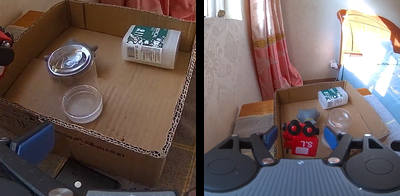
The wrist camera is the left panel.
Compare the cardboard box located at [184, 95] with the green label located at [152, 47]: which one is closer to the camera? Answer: The cardboard box, I think.
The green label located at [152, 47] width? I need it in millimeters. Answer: Best guess: 54 mm.
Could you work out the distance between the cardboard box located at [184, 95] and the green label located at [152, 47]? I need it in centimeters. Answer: 11.6 cm or so.
